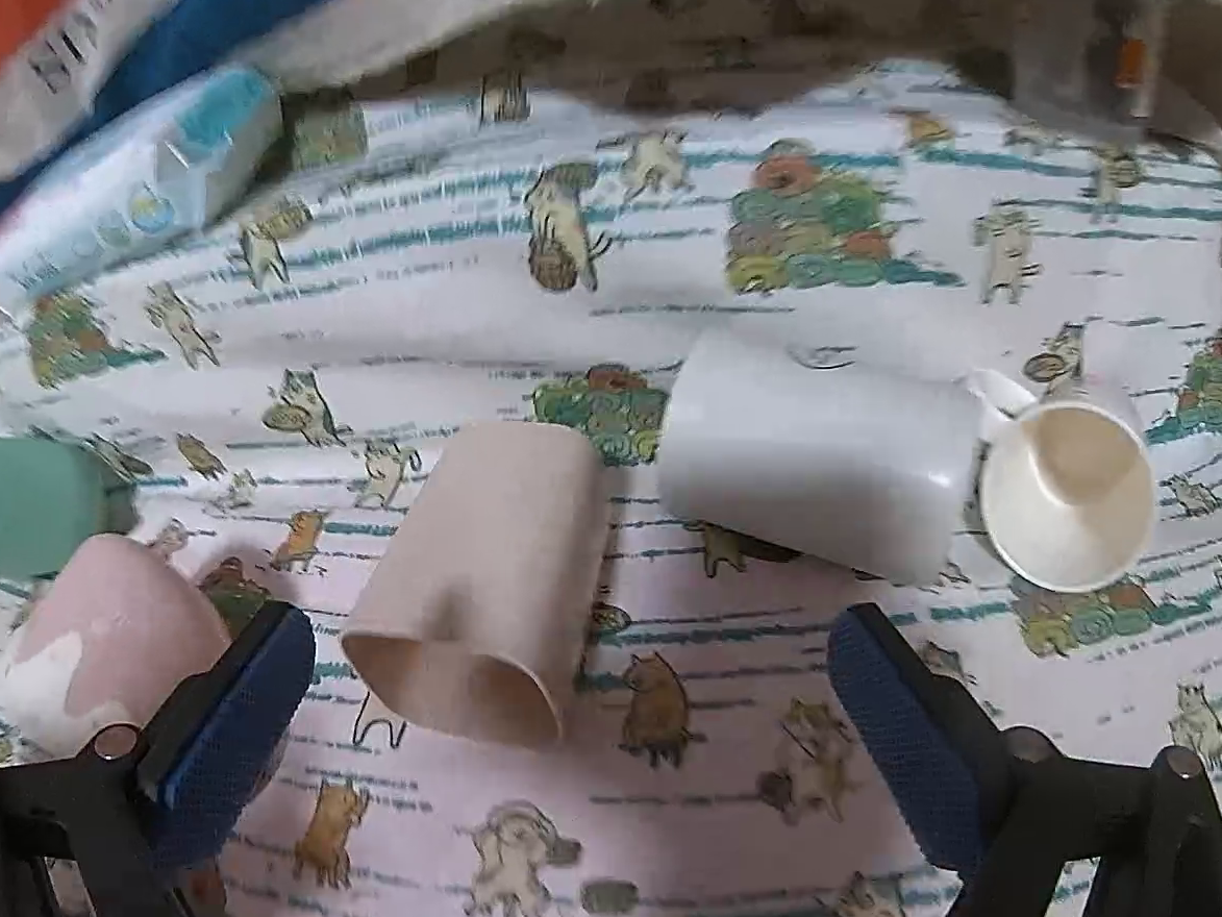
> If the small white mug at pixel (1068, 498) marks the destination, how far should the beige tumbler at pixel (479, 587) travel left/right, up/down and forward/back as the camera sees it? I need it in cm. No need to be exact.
Right by 27 cm, up by 1 cm, forward by 6 cm.
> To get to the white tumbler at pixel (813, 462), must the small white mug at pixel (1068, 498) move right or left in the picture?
Left.
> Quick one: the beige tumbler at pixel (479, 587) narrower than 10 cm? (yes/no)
Yes.
